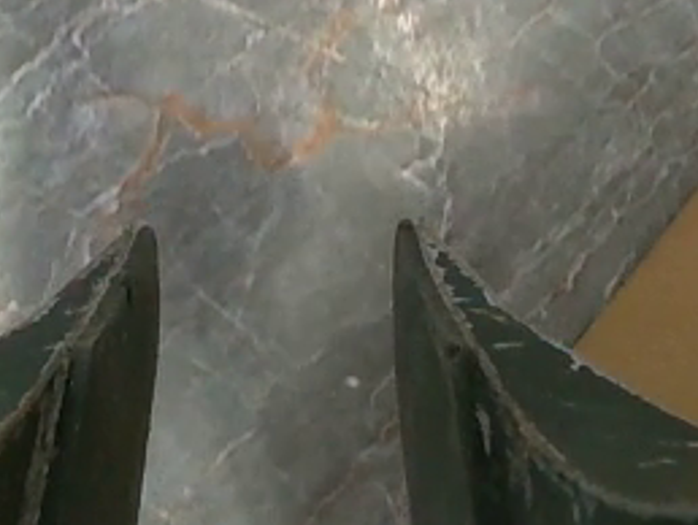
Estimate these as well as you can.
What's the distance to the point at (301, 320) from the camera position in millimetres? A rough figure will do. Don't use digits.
One hundred eighty-seven millimetres.
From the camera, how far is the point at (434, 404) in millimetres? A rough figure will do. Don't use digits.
One hundred six millimetres.
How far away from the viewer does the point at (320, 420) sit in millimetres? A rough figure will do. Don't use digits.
One hundred ninety-four millimetres.
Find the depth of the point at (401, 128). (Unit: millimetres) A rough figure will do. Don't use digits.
One hundred eighty-two millimetres.
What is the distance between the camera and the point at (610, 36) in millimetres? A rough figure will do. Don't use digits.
One hundred eighty-six millimetres.
